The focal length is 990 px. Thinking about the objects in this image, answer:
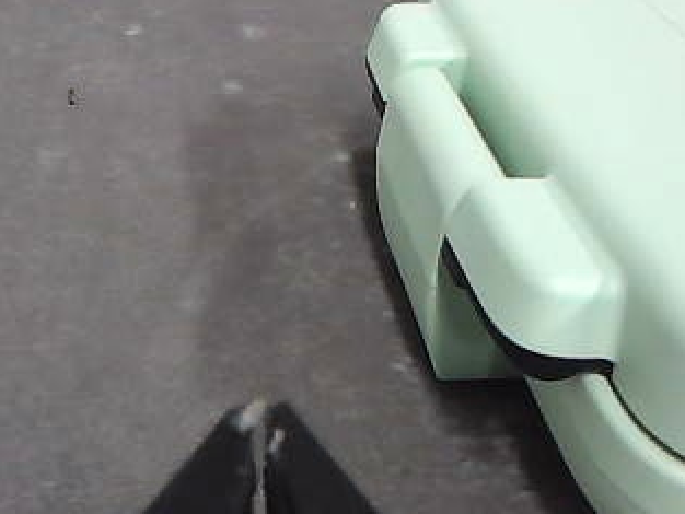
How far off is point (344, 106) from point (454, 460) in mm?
219

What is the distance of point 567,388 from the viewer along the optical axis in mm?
250

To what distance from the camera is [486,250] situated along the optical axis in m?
0.250

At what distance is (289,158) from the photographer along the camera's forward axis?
1.375 ft

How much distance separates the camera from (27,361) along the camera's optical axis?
0.985ft

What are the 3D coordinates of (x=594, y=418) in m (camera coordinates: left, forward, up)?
(-0.058, 0.238, -0.037)

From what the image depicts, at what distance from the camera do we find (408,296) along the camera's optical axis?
349 mm

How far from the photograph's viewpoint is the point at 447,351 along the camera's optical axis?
0.997ft

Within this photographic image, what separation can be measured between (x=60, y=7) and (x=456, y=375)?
33.5 centimetres

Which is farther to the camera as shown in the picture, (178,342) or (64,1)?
(64,1)

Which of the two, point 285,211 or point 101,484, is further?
point 285,211

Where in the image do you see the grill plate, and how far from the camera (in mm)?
(681, 222), 239 mm

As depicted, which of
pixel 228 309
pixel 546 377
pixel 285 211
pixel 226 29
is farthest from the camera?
pixel 226 29

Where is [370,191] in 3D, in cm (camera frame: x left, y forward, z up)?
(-1.1, 40.4, 2.7)

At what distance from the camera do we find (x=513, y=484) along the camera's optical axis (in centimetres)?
28.6

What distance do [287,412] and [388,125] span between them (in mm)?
110

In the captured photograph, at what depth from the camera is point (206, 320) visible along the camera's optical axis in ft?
1.071
